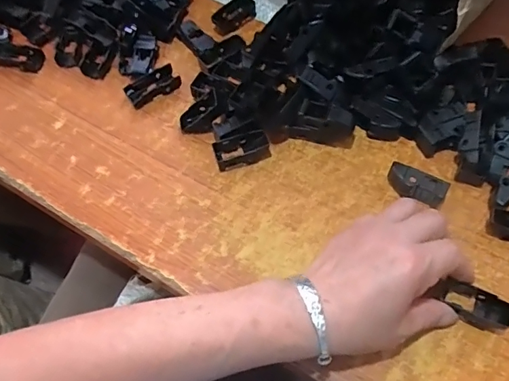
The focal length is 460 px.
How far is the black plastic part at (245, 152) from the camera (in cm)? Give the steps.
Edge pixels: (215, 158), (269, 142)
Physical span ≈ 5.1 cm
Span in the image = √((269 - 215)² + (158 - 142)²) = 56 px
Depth = focal length · physical span / span in the image = 460 · 5.1 / 56 = 41.9 cm
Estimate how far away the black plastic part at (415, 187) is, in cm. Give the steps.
Edge pixels: (387, 174), (445, 197)
Physical span ≈ 5.3 cm
Span in the image = √((445 - 387)² + (197 - 174)²) = 62 px
Depth = focal length · physical span / span in the image = 460 · 5.3 / 62 = 39.3 cm
